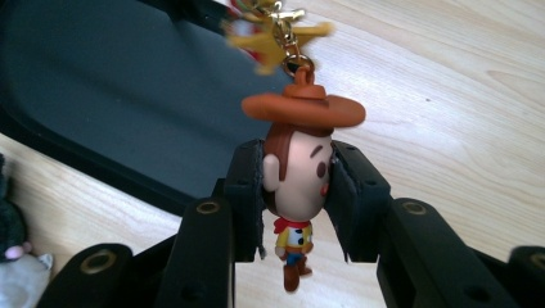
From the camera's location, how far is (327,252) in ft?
0.737

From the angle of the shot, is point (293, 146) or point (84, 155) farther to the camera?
point (84, 155)

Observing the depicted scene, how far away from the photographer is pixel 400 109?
8.82 inches

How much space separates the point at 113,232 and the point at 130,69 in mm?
139

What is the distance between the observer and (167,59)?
0.233m

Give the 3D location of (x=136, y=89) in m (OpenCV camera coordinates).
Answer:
(-0.113, -0.054, 0.234)

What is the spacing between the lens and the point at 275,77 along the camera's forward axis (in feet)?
0.746

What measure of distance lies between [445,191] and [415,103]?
7.4 centimetres

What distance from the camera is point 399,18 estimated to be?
226 mm

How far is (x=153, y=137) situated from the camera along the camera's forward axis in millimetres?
232

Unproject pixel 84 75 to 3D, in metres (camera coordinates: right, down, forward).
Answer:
(-0.160, -0.067, 0.236)

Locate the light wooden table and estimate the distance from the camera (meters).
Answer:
[464,96], 0.221 meters

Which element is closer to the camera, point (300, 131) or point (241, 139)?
point (300, 131)

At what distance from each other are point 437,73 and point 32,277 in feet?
1.162

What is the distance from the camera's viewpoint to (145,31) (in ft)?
0.768

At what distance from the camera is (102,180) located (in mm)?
235

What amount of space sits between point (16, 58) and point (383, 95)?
31.4cm

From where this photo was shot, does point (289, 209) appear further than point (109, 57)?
No
